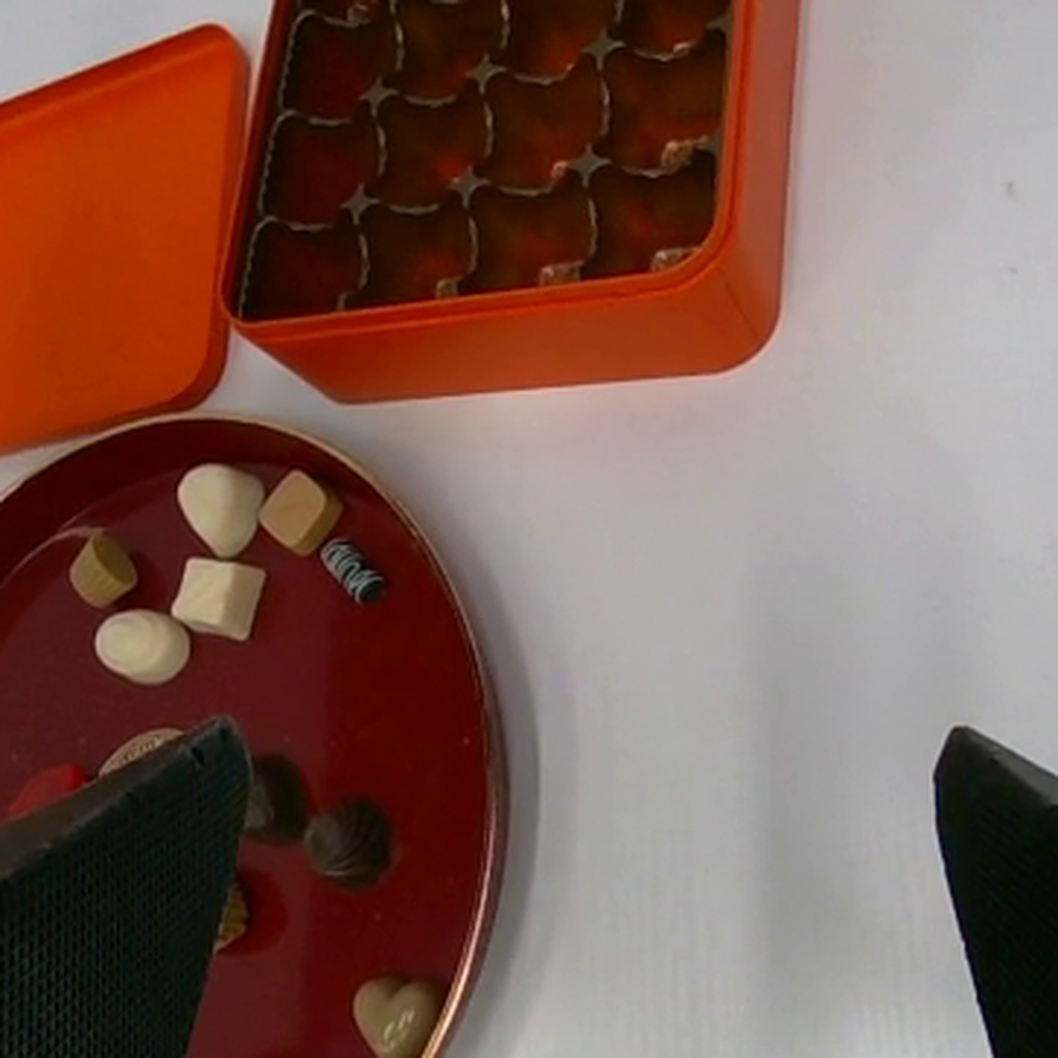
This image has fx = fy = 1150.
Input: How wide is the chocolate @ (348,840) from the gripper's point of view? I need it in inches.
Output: The true width of the chocolate @ (348,840) is 1.0 in.
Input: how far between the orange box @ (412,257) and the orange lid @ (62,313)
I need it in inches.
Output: Going straight from the orange box @ (412,257) to the orange lid @ (62,313) covers 8.1 in.
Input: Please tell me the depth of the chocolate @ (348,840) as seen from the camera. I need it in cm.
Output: Seen from the camera, the chocolate @ (348,840) lies at a depth of 36.3 cm.
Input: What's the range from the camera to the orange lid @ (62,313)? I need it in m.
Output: In this image, the depth of the orange lid @ (62,313) is roughly 0.506 m.
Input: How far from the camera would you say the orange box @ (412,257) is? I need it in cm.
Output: The orange box @ (412,257) lies at roughly 39.7 cm from the camera.
